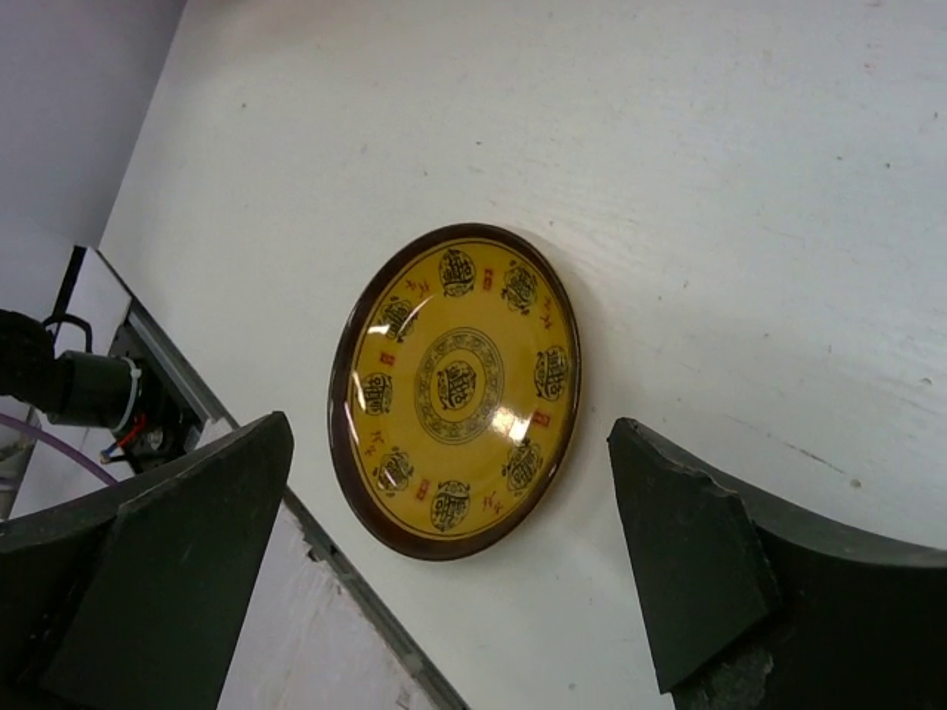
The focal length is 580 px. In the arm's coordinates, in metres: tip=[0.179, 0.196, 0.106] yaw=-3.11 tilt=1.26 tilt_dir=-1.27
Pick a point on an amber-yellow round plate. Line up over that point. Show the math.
Amber-yellow round plate: at (455, 385)
Spot straight below the gripper: (612, 460)
Offset right in the picture ≈ -0.076 m
Offset up in the picture ≈ 0.039 m
Picture right, in the arm's axes = (cos(yaw), sin(yaw)) = (cos(-3.11), sin(-3.11)) = (-1.000, -0.032)
Picture up, in the arm's axes = (-sin(yaw), cos(yaw)) = (0.032, -1.000)
Move = offset right × picture right + offset up × picture up = -0.076 × (-1.000, -0.032) + 0.039 × (0.032, -1.000) = (0.077, -0.037) m
New position = tip + move = (0.179, 0.196) + (0.077, -0.037) = (0.256, 0.159) m
Length of the move = √(0.077² + (-0.037)²) = 0.085 m
Lined up already (within 0.02 m)? 0.085 ≥ 0.02, so no
